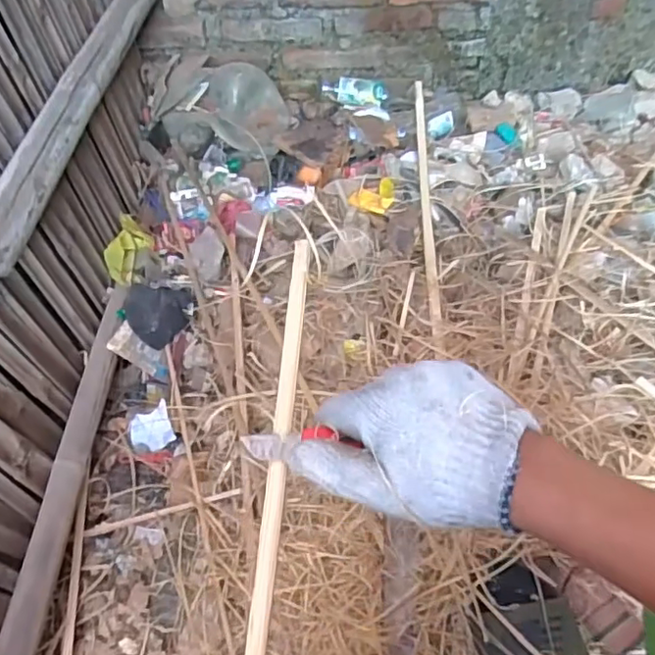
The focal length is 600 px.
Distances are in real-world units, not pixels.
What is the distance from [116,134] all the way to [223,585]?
80.6 centimetres

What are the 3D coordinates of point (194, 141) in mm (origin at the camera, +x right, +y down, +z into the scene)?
(-268, -375, 1203)

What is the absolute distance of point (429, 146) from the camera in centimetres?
120.7

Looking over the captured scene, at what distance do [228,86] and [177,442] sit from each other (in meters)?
0.74

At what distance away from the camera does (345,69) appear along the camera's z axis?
4.279 ft

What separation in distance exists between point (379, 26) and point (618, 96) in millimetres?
528

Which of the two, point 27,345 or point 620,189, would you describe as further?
point 620,189

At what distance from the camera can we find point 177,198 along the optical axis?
1138 millimetres

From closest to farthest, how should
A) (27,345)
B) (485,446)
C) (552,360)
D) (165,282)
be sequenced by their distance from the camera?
(485,446)
(27,345)
(552,360)
(165,282)

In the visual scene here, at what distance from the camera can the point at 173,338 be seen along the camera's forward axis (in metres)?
0.99

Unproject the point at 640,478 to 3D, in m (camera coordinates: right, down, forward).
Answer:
(0.403, 0.193, 0.767)

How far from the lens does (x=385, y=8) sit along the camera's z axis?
47.35 inches

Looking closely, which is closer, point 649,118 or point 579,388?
point 579,388

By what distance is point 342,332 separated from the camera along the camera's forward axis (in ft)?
3.18

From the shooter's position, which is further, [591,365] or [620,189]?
[620,189]

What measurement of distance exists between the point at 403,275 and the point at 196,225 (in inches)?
15.73

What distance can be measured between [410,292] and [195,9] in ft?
2.57

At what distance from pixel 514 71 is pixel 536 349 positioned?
693 millimetres

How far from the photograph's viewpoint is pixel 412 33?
1231 mm

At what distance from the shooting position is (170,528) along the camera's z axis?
83.9 cm

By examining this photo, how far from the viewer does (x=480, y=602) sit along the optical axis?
673 mm

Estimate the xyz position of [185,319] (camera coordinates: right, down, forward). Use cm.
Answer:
(-23.8, -1.4, 100.3)

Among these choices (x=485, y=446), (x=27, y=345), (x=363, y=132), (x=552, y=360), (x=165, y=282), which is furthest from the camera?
(x=363, y=132)
